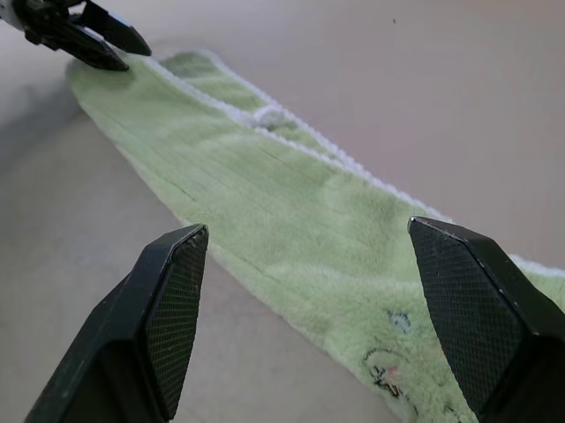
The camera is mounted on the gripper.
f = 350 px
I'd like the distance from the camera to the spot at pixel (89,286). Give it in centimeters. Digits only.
19.3
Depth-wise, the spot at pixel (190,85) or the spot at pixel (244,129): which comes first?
spot at pixel (244,129)
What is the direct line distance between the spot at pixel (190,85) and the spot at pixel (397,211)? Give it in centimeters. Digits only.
21.2
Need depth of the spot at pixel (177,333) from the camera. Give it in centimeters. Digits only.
7.2
